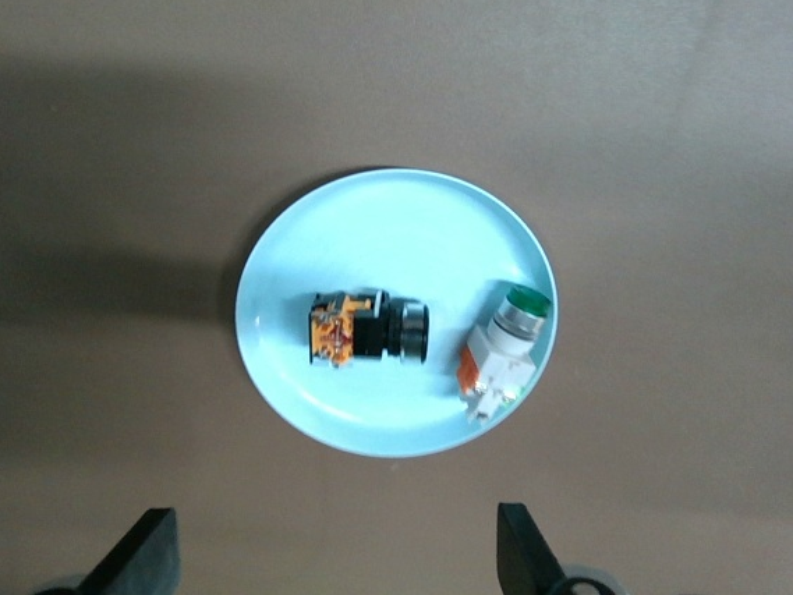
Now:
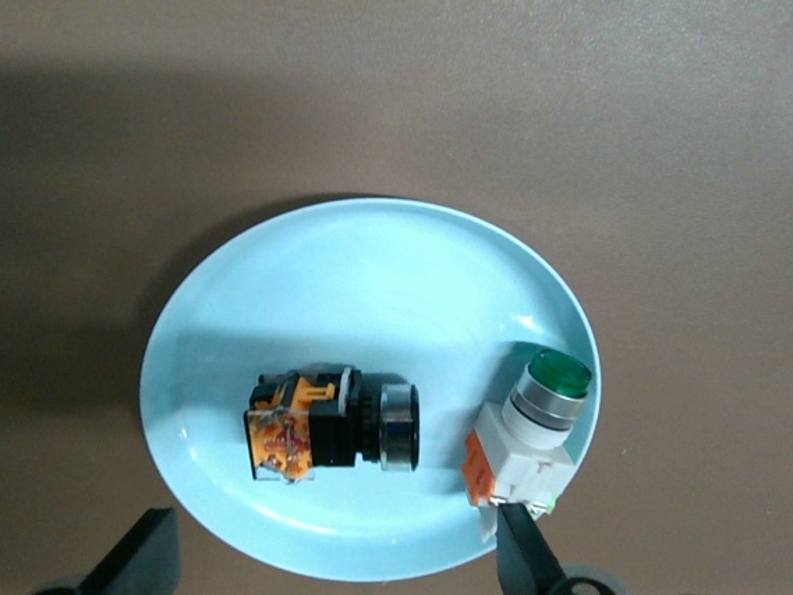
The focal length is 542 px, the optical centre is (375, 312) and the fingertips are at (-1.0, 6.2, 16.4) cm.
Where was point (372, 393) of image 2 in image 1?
[397, 307]
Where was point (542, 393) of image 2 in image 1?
[516, 313]
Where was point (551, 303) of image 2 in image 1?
[525, 252]
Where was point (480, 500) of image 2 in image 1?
[468, 391]
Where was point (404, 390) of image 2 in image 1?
[419, 308]
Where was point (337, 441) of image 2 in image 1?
[372, 337]
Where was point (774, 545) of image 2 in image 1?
[688, 456]
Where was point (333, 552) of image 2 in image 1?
[359, 434]
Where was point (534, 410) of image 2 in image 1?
[509, 324]
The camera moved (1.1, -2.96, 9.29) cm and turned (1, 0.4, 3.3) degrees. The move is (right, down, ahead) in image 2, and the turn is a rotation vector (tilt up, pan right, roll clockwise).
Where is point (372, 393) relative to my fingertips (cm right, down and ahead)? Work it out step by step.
Same point in image 1: (397, 307)
Lens distortion: small
Corrected for the turn = (397, 307) rotated by (-1, -0.4, -3.3) degrees = (393, 315)
Disparity in y = 315 - 393 = -78 px
Pixels from centre = 315 - 312 = 3 px
Depth = (focal length * move down - pixels from centre * move ahead) / disparity = (542 * (-2.96) - 3 * 9.29) / (-78) = (-1604.32 - 27.87) / (-78) = -1632.19 / (-78) = 20.9 cm
Right of the camera = (x - centre x) * depth / focal length = (372 - 375) * 20.9 / 542 = -0.1 cm
Down from the camera = (y - centre y) * depth / focal length = (393 - 312) * 20.9 / 542 = 3.1 cm
Offset = (right, down, depth) - fingertips = (-0.1, 3.1, 20.9) - (-1.0, 6.2, 16.4) = (0.9, -3.1, 4.5) cm
Between the fingers? no
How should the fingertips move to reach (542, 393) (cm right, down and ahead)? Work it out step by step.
Same point in image 1: (516, 313)
Lens distortion: small
Corrected for the turn = (516, 313) rotated by (-1, -0.4, -3.3) degrees = (512, 314)
Disparity in y = 314 - 393 = -79 px
Pixels from centre = 314 - 312 = 2 px
Depth = (focal length * move down - pixels from centre * move ahead) / disparity = (542 * (-2.96) - 2 * 9.29) / (-79) = (-1604.32 - 18.58) / (-79) = -1622.9 / (-79) = 20.5 cm
Right of the camera = (x - centre x) * depth / focal length = (542 - 375) * 20.5 / 542 = 6.3 cm
Down from the camera = (y - centre y) * depth / focal length = (393 - 312) * 20.5 / 542 = 3.1 cm
Offset = (right, down, depth) - fingertips = (6.3, 3.1, 20.5) - (-1.0, 6.2, 16.4) = (7.3, -3.1, 4.1) cm
Between the fingers? no
